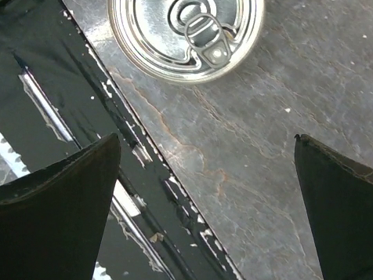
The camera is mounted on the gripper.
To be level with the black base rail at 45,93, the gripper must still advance 4.1 in.
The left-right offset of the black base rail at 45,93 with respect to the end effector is 5.8 in to the left.
